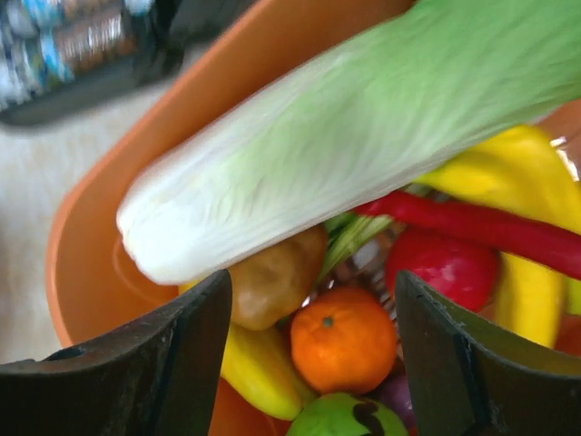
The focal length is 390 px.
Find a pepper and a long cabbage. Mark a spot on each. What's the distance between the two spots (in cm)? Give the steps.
Pepper: at (538, 241), depth ≈ 20.0 cm
Long cabbage: at (468, 65), depth ≈ 16.4 cm
Gap in the image plane ≈ 9.0 cm
Depth gap = 20.0 - 16.4 = 3.6 cm
Total distance = √(gap in the image plane² + depth gap²) = √(9.0² + 3.6²) = 9.7 cm
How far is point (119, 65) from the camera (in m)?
0.340
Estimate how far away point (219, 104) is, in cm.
21.4
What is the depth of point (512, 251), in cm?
21.1
